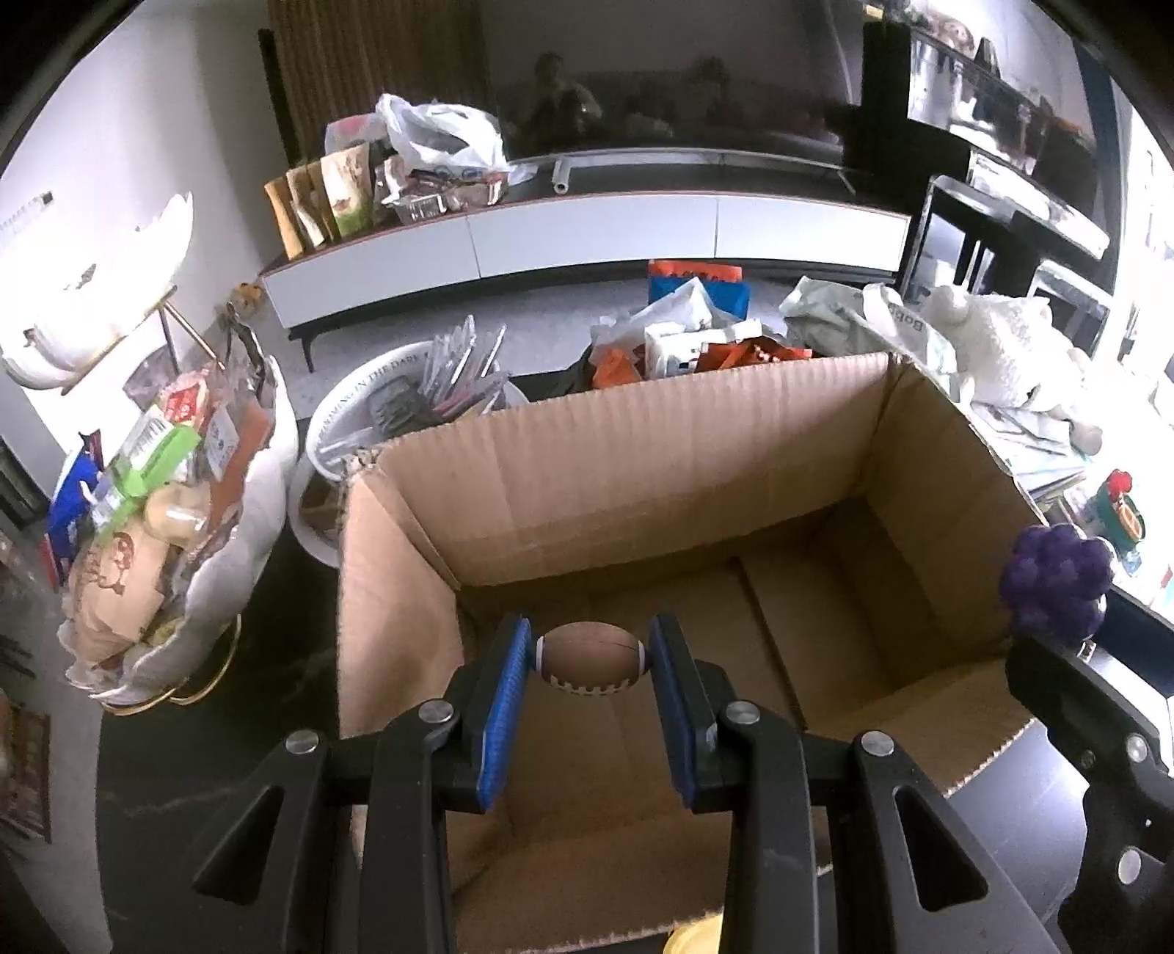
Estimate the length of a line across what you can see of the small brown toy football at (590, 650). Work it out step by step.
Real size ≈ 1.9 cm
Edge pixels: (590, 621), (590, 694)
Size in pixels = 694 - 621 = 73 px
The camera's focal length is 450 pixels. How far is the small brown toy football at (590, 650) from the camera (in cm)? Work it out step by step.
Distance from the camera = focal length × real size / size in pixels = 450 × 1.9 / 73 = 11.7 cm
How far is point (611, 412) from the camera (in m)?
0.148
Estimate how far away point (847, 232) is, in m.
0.973
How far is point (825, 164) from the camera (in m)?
1.014
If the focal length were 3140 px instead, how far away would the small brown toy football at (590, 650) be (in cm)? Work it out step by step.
Distance from the camera = focal length × real size / size in pixels = 3140 × 1.9 / 73 = 81.7 cm
